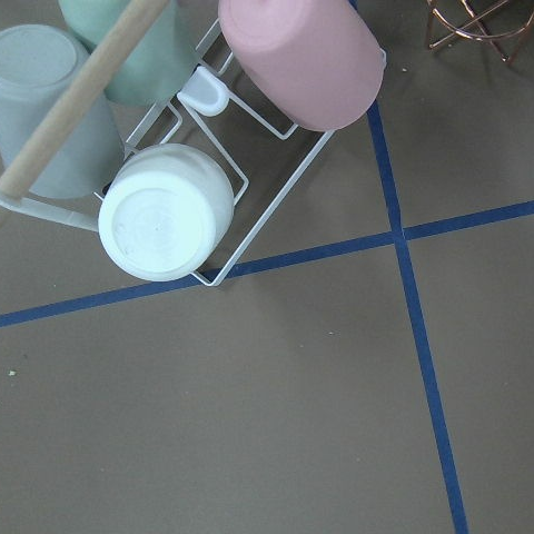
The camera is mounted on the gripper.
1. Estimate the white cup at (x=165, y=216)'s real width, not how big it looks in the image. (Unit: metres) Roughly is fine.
approximately 0.06 metres
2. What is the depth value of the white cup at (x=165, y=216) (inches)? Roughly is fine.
approximately 10 inches
